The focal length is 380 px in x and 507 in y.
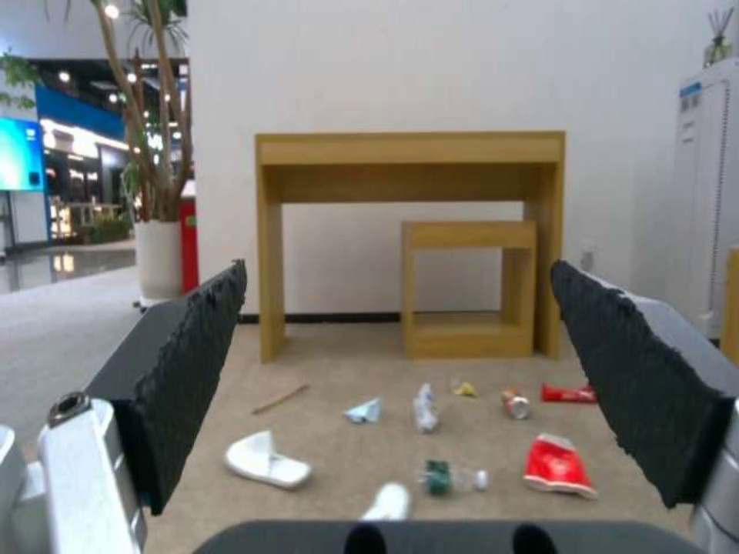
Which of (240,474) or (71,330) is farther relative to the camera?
(71,330)

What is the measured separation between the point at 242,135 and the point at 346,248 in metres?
0.749

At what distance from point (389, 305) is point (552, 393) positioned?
1.086m

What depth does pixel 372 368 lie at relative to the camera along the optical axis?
1.543 m

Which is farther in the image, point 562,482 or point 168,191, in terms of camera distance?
point 168,191

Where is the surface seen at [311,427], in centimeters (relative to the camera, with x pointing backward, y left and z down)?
(-112.7, 17.9, 34.5)

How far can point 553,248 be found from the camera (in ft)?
5.197

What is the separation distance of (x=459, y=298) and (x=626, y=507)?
1412mm

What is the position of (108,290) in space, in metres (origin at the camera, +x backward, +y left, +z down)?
(-3.187, 2.264, 0.096)

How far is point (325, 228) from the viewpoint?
2.164 m

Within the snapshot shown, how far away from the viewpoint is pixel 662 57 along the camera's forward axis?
2.111 metres

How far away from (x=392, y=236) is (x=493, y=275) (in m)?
0.617

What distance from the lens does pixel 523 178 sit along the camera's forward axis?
178.8 centimetres

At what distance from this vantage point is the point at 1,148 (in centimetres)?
566.4

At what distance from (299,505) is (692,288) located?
1982mm

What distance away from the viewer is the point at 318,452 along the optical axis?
1.003 metres

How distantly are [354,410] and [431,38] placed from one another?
1.635 meters

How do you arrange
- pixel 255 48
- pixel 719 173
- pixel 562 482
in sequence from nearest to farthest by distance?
pixel 562 482, pixel 719 173, pixel 255 48

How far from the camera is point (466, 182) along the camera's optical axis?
1815 millimetres

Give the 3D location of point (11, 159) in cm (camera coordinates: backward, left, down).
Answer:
(-579.9, 563.6, -136.6)

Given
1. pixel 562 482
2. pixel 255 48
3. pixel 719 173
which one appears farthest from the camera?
pixel 255 48

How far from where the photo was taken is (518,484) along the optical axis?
0.879 meters

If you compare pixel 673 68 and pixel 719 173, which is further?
pixel 673 68
